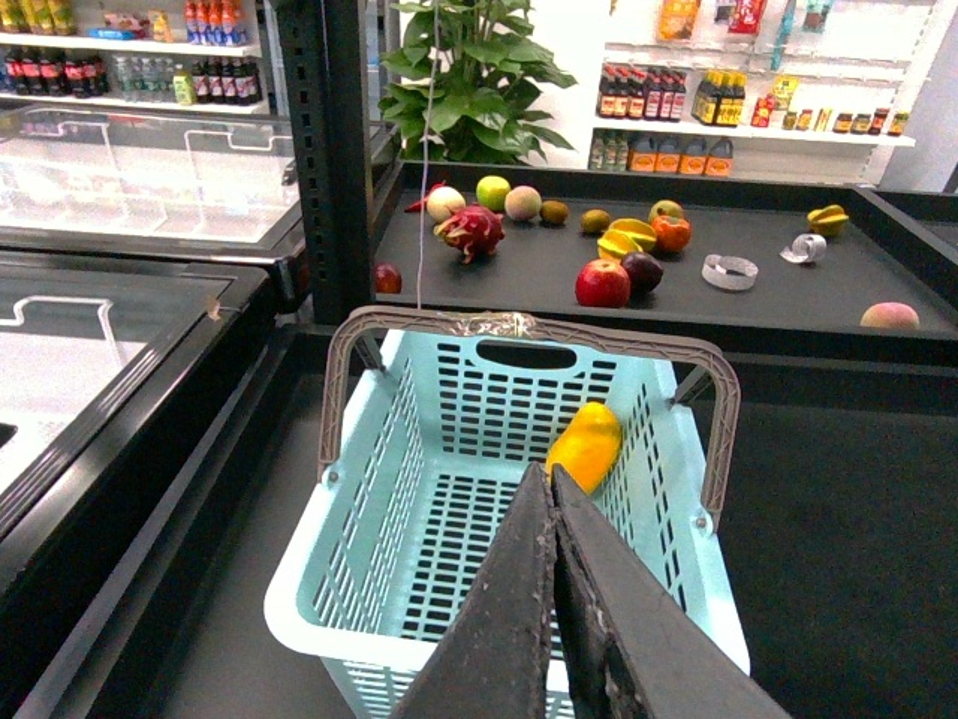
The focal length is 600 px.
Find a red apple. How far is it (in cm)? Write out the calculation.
Location: (603, 285)
Endpoints: (577, 281), (629, 285)
Apparent span = √((629 − 577)² + (285 − 281)²) = 52 px
Actual span ≈ 9.2 cm
Depth = focal length × actual span ÷ apparent span = 600 × 9.2 ÷ 52 = 106.2 cm
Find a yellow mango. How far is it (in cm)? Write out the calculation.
Location: (587, 448)
Endpoints: (564, 431), (611, 466)
Apparent span = √((611 − 564)² + (466 − 431)²) = 59 px
Actual span ≈ 6.3 cm
Depth = focal length × actual span ÷ apparent span = 600 × 6.3 ÷ 59 = 64.1 cm
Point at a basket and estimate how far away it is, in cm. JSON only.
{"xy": [443, 427], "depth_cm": 72.0}
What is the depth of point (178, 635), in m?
0.540
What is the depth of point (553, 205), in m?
1.416
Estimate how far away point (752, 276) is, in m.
1.204
